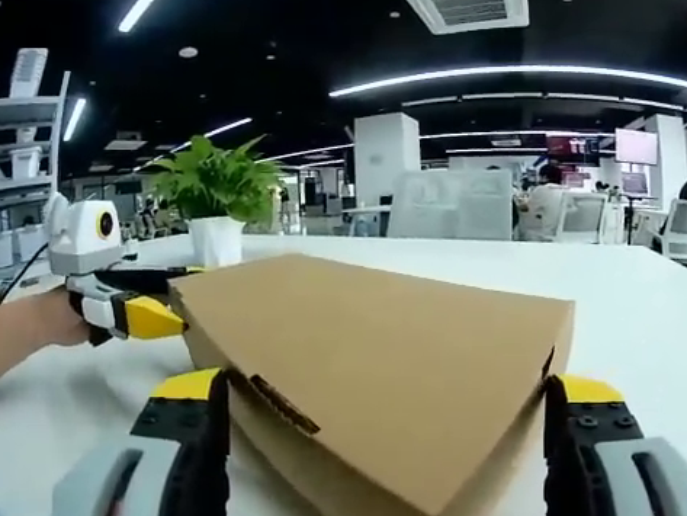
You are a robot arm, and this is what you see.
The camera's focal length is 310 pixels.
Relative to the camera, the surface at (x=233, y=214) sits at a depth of 69.5 centimeters.
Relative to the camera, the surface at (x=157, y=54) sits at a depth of 233.2 centimeters.
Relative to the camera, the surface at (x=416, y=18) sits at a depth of 218.2 centimeters.
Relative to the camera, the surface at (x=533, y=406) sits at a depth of 8.5 centimeters.
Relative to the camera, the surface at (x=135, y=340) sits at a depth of 33.0 centimeters.
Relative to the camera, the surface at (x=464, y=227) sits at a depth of 98.0 centimeters.
